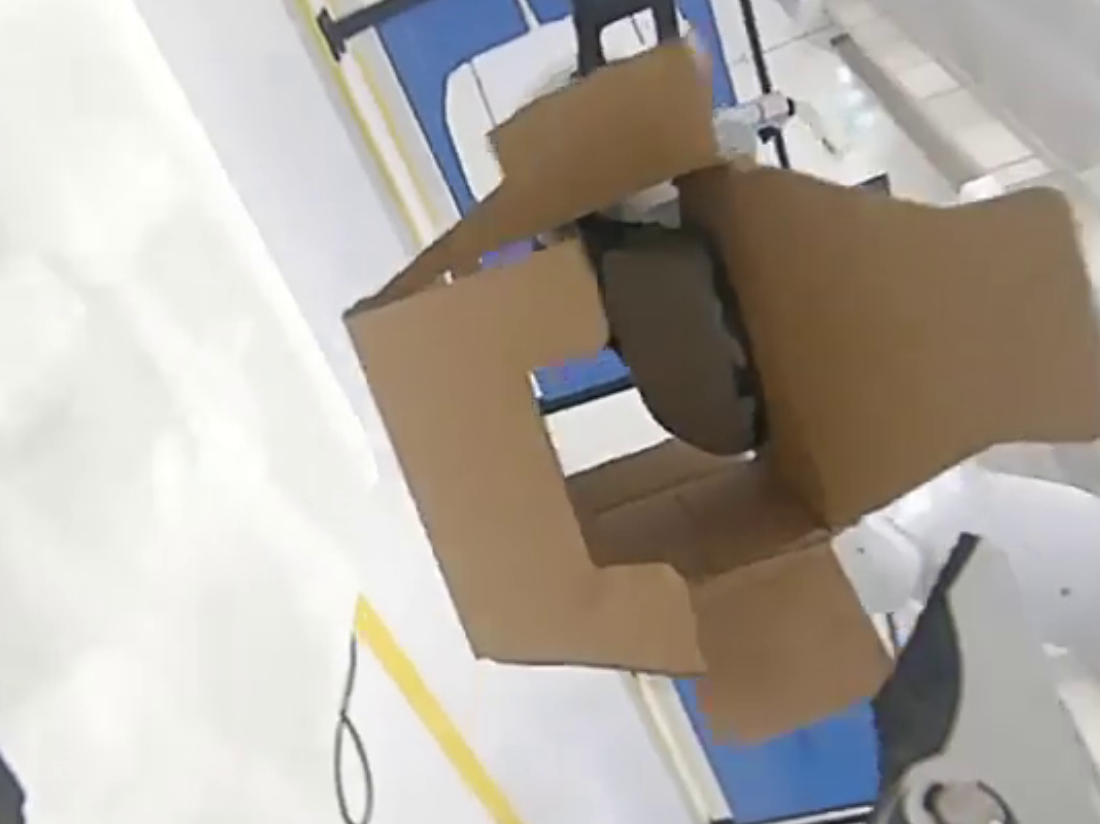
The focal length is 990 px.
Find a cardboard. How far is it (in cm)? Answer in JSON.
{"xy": [905, 334], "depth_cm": 16.3}
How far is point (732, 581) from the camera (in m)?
0.20
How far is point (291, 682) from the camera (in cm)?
52.2
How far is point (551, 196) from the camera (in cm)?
17.2
